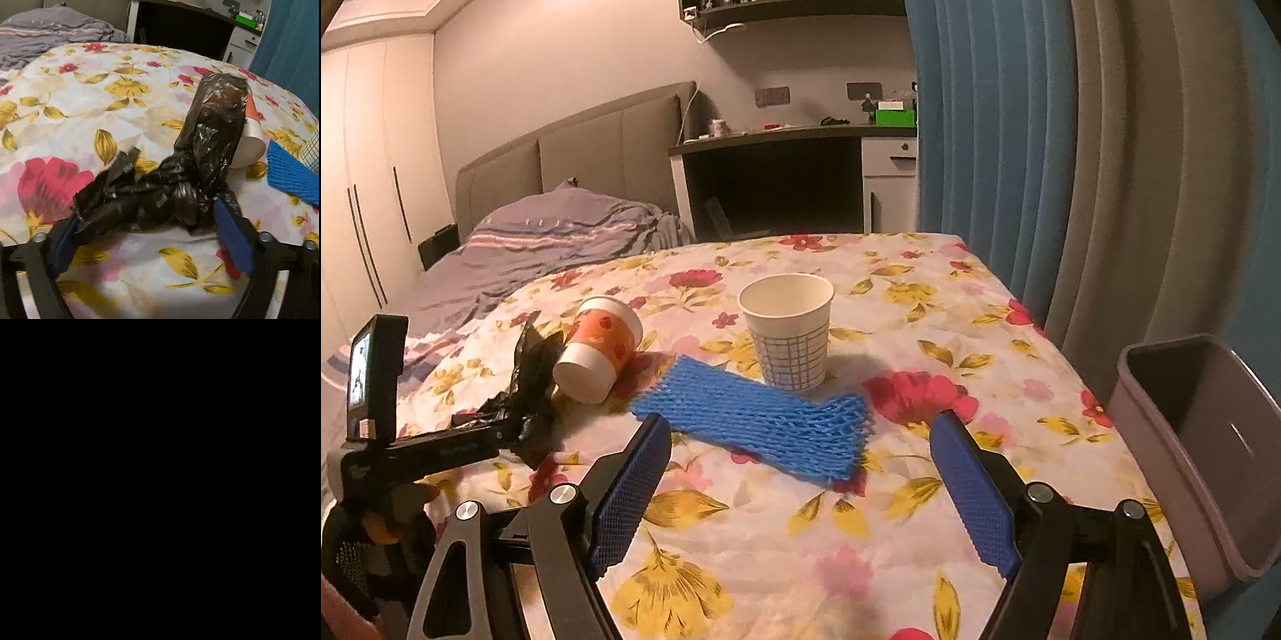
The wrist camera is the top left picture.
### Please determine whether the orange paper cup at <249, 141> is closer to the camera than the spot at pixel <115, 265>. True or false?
false

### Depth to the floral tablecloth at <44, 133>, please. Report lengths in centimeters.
about 16.0 cm

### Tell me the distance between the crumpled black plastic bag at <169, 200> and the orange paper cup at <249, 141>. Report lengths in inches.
about 3.5 in

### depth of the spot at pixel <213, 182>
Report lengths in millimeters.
about 109 mm

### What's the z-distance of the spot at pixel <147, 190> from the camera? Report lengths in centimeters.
about 11.0 cm

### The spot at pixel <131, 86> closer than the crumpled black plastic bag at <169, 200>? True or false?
false

